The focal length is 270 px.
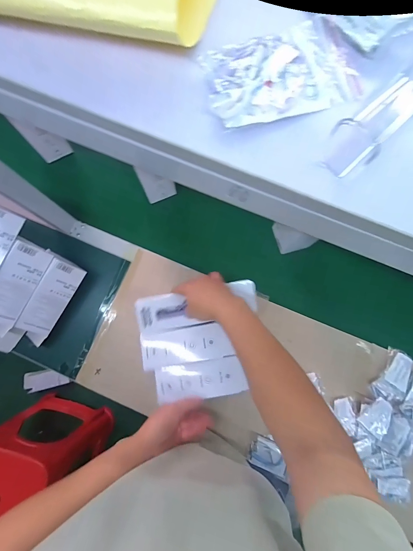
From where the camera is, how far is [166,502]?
0.300 m

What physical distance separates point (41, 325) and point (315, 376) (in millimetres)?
611

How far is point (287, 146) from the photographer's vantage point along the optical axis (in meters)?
0.189

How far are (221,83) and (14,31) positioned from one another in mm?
175

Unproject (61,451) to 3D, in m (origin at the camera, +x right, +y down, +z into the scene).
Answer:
(-0.592, 0.720, 1.102)

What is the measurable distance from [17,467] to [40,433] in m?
0.394

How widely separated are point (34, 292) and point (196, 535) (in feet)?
1.676

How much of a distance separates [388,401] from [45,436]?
1.524 metres

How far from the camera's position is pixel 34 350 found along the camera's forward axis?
2.056 ft

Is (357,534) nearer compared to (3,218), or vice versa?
(357,534)

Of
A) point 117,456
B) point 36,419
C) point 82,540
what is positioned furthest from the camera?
point 36,419

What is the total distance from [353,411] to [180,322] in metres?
0.419

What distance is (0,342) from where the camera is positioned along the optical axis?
23.80 inches

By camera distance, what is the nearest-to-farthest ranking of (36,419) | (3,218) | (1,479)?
(3,218)
(1,479)
(36,419)

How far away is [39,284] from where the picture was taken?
1.850 feet

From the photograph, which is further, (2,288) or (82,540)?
(2,288)

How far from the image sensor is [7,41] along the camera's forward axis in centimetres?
21.5

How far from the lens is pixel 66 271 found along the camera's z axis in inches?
23.07

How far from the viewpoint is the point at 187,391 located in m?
0.534

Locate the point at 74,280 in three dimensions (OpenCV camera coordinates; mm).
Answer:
(-296, 11, 605)

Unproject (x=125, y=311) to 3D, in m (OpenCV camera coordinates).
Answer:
(-0.194, 0.086, 0.648)

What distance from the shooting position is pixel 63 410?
1267 millimetres

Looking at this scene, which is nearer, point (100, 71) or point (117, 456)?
point (100, 71)
